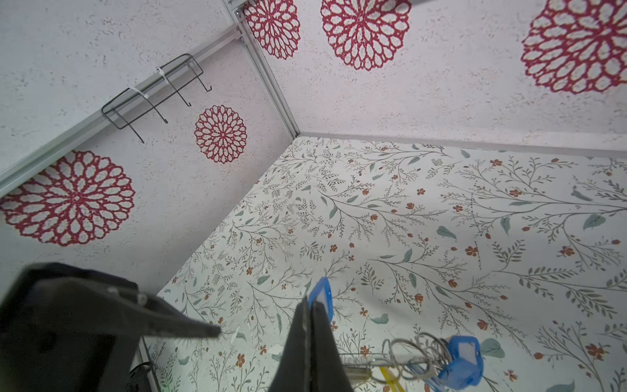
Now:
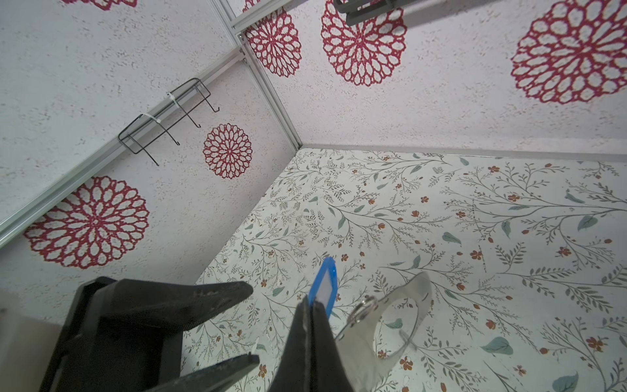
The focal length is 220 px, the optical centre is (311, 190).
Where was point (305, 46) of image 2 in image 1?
[304, 25]
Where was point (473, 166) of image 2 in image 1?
[474, 159]
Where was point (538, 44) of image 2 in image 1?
[553, 25]
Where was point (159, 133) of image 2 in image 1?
[147, 109]
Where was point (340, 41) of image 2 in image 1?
[340, 20]
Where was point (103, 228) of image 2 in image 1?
[84, 206]
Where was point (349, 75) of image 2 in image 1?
[349, 58]
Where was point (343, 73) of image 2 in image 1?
[343, 56]
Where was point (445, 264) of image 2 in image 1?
[437, 259]
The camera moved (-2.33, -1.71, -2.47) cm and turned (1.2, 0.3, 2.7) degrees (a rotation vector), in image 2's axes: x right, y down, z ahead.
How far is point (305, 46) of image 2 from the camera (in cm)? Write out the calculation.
Match in image 1: (304, 25)
Lens distortion: small, but non-square pixels can throw off triangulation
Estimated depth: about 60.0 cm
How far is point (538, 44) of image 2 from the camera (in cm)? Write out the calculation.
Match in image 1: (553, 25)
Lens distortion: small, but non-square pixels can throw off triangulation
Estimated depth: about 36.0 cm
